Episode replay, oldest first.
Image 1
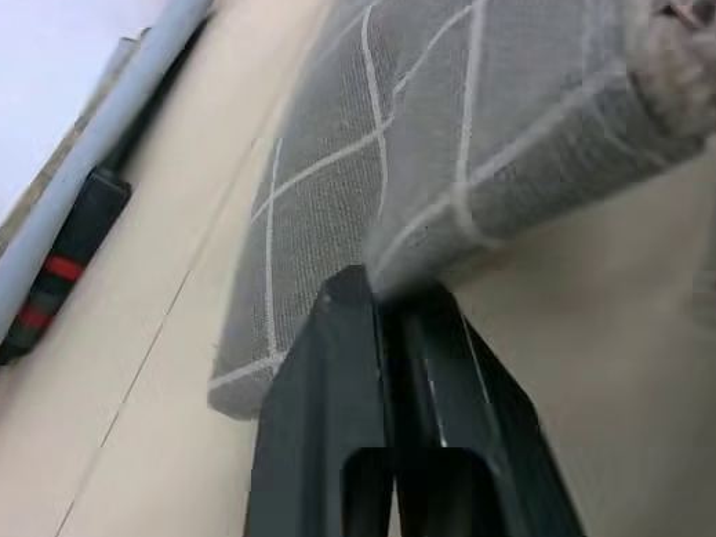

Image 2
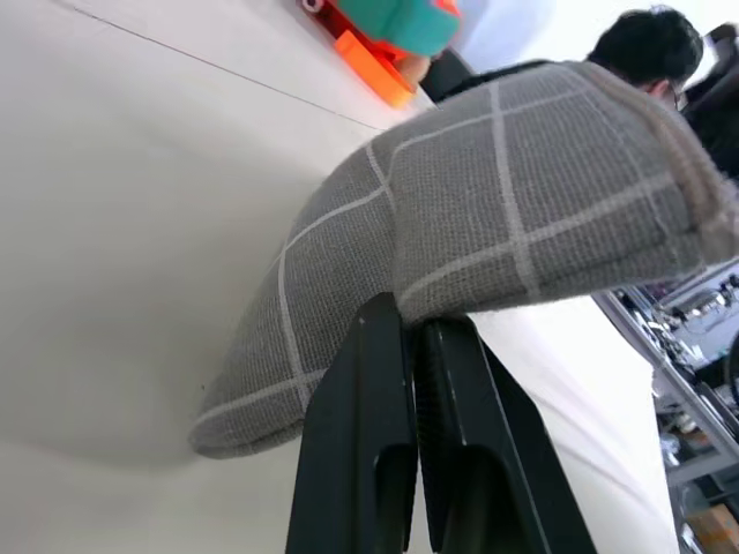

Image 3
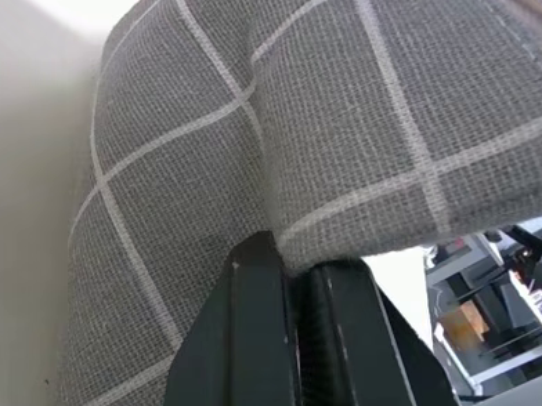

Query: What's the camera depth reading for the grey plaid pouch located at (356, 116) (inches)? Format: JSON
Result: {"answer_in": 3.5}
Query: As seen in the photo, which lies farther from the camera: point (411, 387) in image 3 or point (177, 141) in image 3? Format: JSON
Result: {"answer": "point (177, 141) in image 3"}
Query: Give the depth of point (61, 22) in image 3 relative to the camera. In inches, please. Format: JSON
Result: {"answer_in": 8.8}
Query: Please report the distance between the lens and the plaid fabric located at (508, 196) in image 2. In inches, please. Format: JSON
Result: {"answer_in": 3.3}
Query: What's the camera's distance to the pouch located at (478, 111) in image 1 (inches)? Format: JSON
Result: {"answer_in": 2.9}
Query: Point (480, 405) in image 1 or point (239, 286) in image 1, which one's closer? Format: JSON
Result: {"answer": "point (480, 405) in image 1"}
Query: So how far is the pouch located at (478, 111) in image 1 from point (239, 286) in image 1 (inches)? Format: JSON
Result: {"answer_in": 2.9}
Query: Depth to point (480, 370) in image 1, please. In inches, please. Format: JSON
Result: {"answer_in": 2.6}
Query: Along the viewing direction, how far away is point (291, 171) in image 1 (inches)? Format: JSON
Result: {"answer_in": 5.2}
